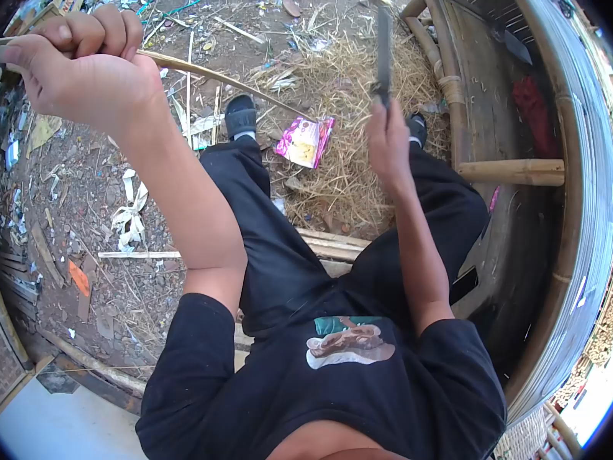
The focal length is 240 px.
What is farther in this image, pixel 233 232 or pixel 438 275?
pixel 438 275

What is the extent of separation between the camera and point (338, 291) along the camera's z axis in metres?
0.424

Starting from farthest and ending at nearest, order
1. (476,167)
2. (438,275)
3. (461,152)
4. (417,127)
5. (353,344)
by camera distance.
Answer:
(417,127)
(461,152)
(476,167)
(438,275)
(353,344)

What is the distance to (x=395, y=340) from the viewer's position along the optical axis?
281mm

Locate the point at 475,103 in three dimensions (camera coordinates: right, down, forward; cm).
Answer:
(56.9, -41.4, 54.4)

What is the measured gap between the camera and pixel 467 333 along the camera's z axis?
0.793 feet

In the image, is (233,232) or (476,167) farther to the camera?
(476,167)

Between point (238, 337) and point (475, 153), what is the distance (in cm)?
88.4

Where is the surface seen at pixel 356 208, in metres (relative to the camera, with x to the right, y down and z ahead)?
(0.180, -0.076, 0.831)

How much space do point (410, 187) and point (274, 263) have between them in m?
0.247

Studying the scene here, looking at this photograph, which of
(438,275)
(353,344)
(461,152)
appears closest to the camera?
(353,344)

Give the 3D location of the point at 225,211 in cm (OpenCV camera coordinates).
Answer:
(-8.9, -2.1, 24.9)

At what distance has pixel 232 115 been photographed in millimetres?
666

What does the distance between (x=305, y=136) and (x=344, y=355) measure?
0.713 metres

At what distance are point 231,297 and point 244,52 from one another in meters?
0.911

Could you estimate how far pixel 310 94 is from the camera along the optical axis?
75.7cm

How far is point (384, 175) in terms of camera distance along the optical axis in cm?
32.0

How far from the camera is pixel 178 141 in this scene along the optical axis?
6.13 inches

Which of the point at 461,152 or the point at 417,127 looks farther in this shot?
the point at 417,127

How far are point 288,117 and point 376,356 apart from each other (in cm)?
78.1

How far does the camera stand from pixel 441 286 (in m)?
0.322

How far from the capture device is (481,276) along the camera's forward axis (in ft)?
2.097

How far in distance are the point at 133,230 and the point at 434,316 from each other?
3.288 feet
